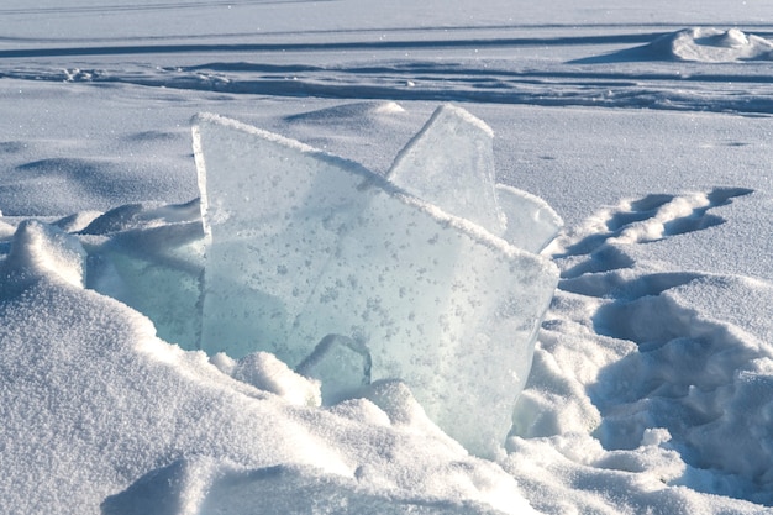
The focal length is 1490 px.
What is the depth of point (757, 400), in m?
2.512
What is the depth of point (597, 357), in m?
2.784
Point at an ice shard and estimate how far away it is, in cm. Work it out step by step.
Location: (366, 278)
Opposite edges: (200, 184), (529, 369)
Span in the image = √((529 - 200)² + (369 - 184)²) = 377 px
Real span ≈ 62.0 cm
Depth = focal length × real span / span in the image = 1490 × 62.0 / 377 = 245.0 cm
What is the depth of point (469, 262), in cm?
239.9
